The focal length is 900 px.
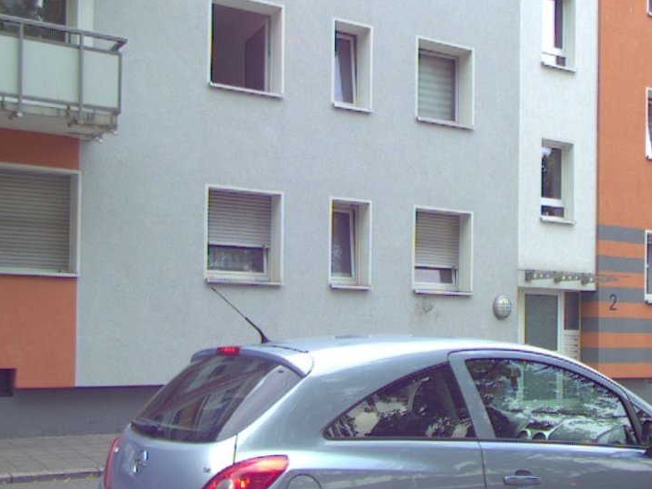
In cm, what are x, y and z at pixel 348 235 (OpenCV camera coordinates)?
(35, -12, 1486)

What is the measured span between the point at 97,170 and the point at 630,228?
35.3 ft

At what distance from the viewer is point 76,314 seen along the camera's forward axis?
39.1 ft

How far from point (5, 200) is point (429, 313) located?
7.01 m

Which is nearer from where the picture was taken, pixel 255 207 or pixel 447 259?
pixel 255 207

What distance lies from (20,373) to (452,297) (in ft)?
24.1

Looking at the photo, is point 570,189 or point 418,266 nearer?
point 418,266

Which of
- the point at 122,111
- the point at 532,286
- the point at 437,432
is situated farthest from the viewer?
the point at 532,286

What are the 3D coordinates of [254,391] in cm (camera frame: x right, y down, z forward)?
(-29, 56, 351)

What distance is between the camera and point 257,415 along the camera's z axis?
3.59m

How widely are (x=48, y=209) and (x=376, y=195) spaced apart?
5.27 meters

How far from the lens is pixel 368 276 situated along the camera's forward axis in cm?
1456

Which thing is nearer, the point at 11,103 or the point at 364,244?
the point at 11,103

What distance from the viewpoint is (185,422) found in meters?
3.39

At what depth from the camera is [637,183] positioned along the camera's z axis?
59.5 ft

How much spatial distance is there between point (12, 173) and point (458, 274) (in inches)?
301

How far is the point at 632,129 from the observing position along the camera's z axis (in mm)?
18196

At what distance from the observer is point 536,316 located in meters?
17.1

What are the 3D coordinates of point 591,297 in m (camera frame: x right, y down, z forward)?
(5.05, 0.99, 17.37)

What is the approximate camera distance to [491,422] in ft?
16.2

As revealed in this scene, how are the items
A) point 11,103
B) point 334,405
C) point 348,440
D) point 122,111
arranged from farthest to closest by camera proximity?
1. point 122,111
2. point 11,103
3. point 334,405
4. point 348,440

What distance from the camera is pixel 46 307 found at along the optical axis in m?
11.7

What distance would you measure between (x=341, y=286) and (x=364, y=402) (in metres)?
10.2
